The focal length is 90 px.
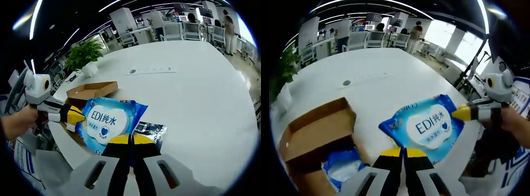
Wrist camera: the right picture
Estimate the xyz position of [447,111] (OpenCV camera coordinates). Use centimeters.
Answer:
(10.0, 1.1, 17.9)

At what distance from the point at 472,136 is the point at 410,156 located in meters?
0.45

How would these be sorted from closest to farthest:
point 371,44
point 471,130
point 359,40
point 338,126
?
point 338,126 < point 471,130 < point 359,40 < point 371,44

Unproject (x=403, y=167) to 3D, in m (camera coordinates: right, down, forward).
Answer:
(-0.002, 0.166, 0.194)

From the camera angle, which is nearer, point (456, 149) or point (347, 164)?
point (347, 164)

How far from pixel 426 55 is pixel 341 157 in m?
4.65

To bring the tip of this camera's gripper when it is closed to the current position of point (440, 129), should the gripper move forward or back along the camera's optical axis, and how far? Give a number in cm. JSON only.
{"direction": "forward", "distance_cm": 2.5}

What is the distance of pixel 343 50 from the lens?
4.337ft

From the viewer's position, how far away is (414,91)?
0.41 metres

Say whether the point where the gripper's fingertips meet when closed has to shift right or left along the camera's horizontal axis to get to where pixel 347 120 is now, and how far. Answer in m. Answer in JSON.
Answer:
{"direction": "left", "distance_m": 0.138}

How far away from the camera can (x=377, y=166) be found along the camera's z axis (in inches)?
2.47

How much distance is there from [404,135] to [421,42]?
4629 millimetres

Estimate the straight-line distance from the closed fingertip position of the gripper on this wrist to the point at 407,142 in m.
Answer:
0.01

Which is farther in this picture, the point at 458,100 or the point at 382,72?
the point at 458,100

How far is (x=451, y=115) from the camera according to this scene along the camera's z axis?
0.587 ft

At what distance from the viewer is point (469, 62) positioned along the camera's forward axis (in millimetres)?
2831

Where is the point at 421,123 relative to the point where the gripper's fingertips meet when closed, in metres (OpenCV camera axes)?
(0.030, -0.023, 0.010)

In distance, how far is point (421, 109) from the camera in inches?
6.14

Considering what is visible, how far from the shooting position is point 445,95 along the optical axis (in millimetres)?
190

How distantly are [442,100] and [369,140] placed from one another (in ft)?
0.72

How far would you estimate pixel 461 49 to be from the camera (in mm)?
2782

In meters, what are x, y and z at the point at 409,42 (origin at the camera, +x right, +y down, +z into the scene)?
(0.180, -2.296, 2.402)

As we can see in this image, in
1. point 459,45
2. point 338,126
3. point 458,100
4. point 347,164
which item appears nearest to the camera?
point 347,164

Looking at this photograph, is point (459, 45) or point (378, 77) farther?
point (459, 45)

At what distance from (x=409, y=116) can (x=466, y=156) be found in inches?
14.01

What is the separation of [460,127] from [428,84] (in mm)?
379

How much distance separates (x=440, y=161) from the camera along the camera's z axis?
22.8cm
